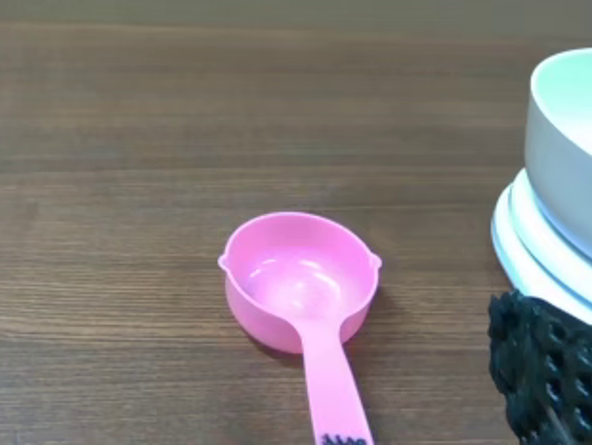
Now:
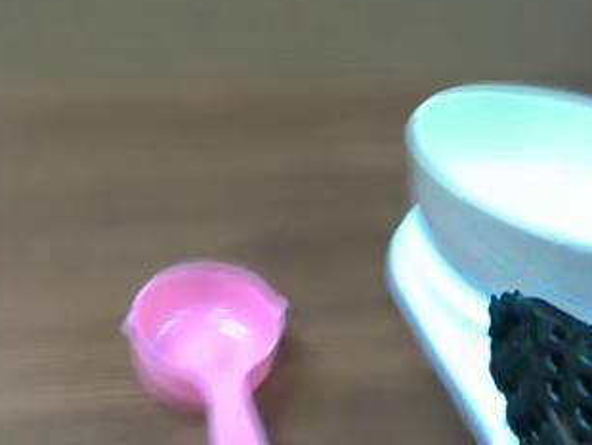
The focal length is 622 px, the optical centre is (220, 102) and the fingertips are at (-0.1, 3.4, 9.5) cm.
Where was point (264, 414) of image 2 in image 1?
[355, 366]
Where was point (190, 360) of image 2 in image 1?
[280, 306]
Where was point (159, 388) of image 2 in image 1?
[250, 329]
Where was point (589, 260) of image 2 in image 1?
out of view
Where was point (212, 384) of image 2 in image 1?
[303, 332]
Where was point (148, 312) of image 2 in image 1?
[238, 256]
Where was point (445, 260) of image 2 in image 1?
[554, 227]
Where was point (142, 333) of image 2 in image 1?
[232, 276]
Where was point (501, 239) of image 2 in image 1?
out of view
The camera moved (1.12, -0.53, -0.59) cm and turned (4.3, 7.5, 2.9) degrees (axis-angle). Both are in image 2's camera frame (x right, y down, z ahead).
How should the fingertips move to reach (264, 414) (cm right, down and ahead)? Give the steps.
Same point in image 1: (355, 366)
Lens distortion: small
Without the rotation = (355, 366) rotated by (-4.3, -7.5, -2.9) degrees = (289, 411)
Disparity in x = 289 − 264 = 25 px
Pixels from centre = 289 − 220 = 69 px
Depth = (focal length × move right − pixels from centre × move ahead) / disparity = (622 × 1.12 − 69 × (-0.59)) / 25 = (696.64 − (-40.71)) / 25 = 737.35 / 25 = 29.5 cm
Right of the camera = (x − centre x) × depth / focal length = (264 − 220) × 29.5 / 622 = 2.1 cm
Down from the camera = (y − centre y) × depth / focal length = (414 − 102) × 29.5 / 622 = 14.8 cm
From the fingertips = (right, down, depth) − fingertips = (2.1, 14.8, 29.5) − (-0.1, 3.4, 9.5) = (2.2, 11.4, 20.0) cm
If I closed now, would that point be between the fingertips? no
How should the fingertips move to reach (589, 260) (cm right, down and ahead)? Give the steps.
Same point in image 1: out of view, so can't triangulate
Depth ≈ 26.1 cm
Right of the camera ≈ 15.7 cm
Down from the camera ≈ 6.7 cm
From the fingertips = (right, down, depth) − fingertips = (15.7, 6.7, 26.1) − (-0.1, 3.4, 9.5) = (15.8, 3.3, 16.6) cm
If I closed now, would that point be between the fingertips? no
